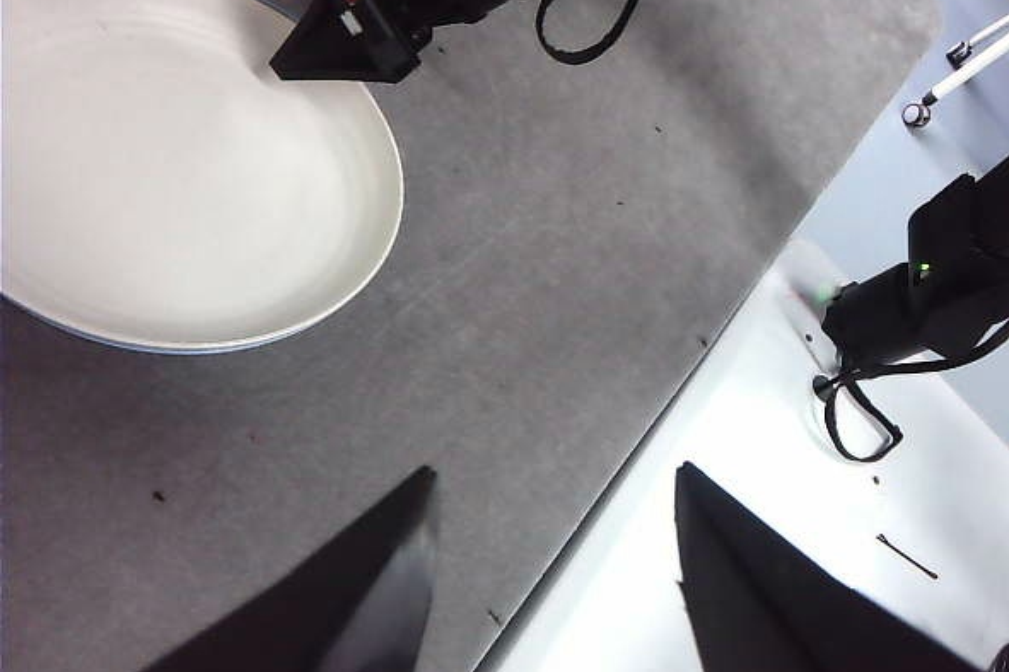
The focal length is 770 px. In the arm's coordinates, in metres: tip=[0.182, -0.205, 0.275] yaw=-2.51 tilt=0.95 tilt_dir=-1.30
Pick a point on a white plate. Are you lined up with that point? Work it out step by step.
White plate: pixel (171, 166)
Spot straight below the gripper: (296, 640)
Error right in the image ≈ -0.089 m
Error up in the image ≈ 0.189 m
Image right, in the arm's axes = (cos(yaw), sin(yaw)) = (cos(-2.51), sin(-2.51)) = (-0.807, -0.590)
Image up, in the arm's axes = (-sin(yaw), cos(yaw)) = (0.590, -0.807)
Move = error right · image right + error up · image up = -0.089 · (-0.807, -0.590) + 0.189 · (0.590, -0.807) = (0.183, -0.100) m
Goal = tip + move = (0.182, -0.205) + (0.183, -0.100) = (0.365, -0.305) m
Distance to move = √(0.183² + (-0.100)²) = 0.209 m
Lined up (within 0.02 m)? 0.209 ≥ 0.02, so no
